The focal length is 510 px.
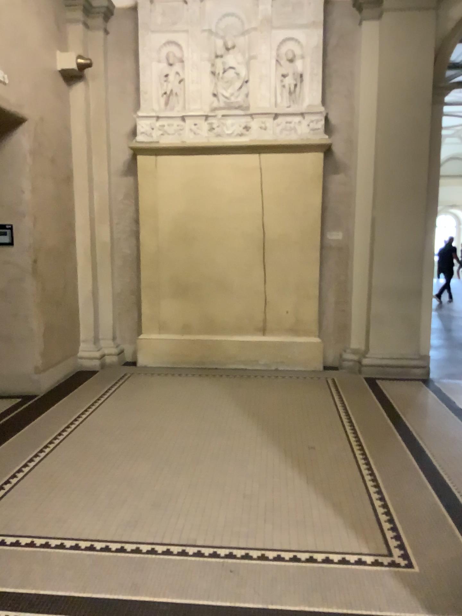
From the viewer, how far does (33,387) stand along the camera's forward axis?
4969 mm

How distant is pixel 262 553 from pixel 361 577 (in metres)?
0.48

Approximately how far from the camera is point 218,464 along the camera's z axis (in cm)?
352

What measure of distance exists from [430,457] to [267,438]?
3.94 feet

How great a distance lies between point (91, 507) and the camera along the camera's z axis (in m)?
2.95

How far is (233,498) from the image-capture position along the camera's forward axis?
3.07 metres

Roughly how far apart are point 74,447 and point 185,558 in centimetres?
159

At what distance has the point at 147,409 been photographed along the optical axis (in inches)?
182

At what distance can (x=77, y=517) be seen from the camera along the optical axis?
2850 mm

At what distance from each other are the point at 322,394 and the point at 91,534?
9.35 feet

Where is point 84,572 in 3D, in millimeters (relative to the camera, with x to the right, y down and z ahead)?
(-690, 1284, 2393)

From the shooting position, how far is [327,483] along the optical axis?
3234 millimetres

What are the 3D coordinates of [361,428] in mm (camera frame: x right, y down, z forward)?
(1070, 1039, 4137)

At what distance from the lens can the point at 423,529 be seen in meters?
2.74

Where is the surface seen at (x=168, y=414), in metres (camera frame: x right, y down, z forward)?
(-0.55, 1.00, 4.51)

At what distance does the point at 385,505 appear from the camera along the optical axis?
2.96 meters
